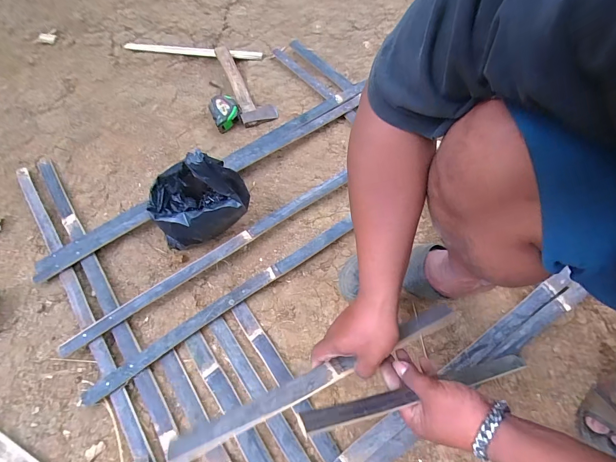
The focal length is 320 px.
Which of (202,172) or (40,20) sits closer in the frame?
(202,172)

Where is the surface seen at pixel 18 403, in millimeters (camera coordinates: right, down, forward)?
(-488, 290, 547)

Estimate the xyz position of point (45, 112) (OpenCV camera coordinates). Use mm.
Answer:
(-680, -308, 839)

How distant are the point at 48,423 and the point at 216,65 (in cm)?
86.4

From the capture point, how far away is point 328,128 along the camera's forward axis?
767mm

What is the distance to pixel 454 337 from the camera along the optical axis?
57.6 cm

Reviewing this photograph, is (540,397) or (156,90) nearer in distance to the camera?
(540,397)

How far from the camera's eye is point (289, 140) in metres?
0.743

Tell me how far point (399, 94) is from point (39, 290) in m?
0.738

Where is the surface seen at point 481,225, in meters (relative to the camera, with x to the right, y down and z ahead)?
(0.144, -0.005, 0.267)

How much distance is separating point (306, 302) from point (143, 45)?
0.874 meters

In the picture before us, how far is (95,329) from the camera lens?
1.889ft

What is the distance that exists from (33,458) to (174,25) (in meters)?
1.088

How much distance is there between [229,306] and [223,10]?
0.956 meters

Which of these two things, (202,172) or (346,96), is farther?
(346,96)

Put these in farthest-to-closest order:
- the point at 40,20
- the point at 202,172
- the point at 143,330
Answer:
the point at 40,20 > the point at 143,330 > the point at 202,172

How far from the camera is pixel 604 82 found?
14.1cm

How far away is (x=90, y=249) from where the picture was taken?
25.07 inches

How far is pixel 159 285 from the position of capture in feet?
1.962

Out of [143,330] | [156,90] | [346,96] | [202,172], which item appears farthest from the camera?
[156,90]

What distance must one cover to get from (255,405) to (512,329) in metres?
0.439

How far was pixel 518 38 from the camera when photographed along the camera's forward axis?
0.532 feet

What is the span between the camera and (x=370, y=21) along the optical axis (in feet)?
3.040
